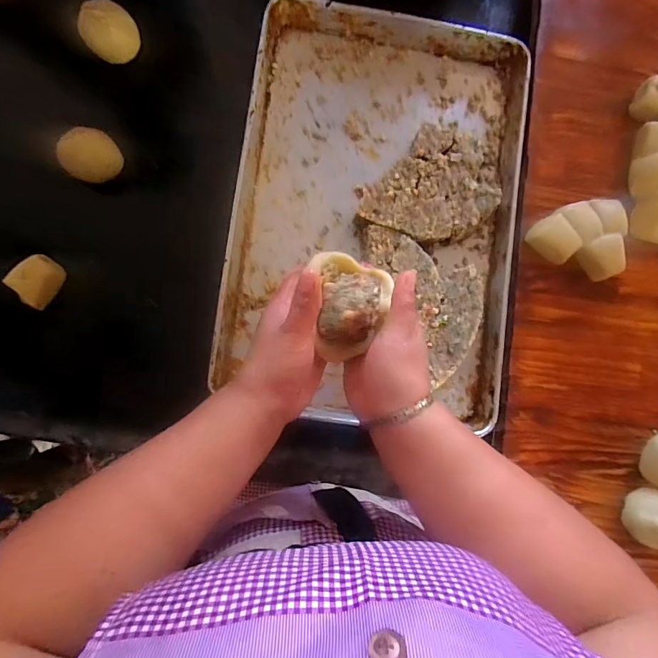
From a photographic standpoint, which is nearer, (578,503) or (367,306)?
(367,306)

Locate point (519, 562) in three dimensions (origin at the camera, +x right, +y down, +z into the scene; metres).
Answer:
(0.127, 0.156, 0.270)

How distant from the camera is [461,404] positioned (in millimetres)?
616

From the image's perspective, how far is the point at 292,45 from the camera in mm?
648

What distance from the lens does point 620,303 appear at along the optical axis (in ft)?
2.040

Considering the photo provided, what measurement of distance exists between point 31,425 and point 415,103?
29.19 inches

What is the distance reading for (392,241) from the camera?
58.6 cm

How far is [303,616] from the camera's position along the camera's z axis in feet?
0.644

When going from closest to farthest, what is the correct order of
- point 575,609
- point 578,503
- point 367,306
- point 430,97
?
point 575,609, point 367,306, point 578,503, point 430,97

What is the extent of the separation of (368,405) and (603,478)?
18.46 inches

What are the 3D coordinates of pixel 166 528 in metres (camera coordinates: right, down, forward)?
(-0.105, 0.130, 0.271)

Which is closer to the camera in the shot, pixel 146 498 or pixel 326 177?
pixel 146 498

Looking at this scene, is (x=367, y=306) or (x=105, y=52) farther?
(x=105, y=52)

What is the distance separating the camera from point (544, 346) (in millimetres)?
598

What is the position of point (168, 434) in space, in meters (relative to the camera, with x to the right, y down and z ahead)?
(-0.117, 0.077, 0.306)

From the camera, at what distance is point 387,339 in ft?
1.085

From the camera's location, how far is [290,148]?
0.640m

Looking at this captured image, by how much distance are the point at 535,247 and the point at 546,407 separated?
23.4cm

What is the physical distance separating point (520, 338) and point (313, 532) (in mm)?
406

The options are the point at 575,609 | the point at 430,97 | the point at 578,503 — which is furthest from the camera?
the point at 430,97

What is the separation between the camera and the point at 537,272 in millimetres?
616

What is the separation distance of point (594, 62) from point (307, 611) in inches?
33.76

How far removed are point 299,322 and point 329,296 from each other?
50 mm
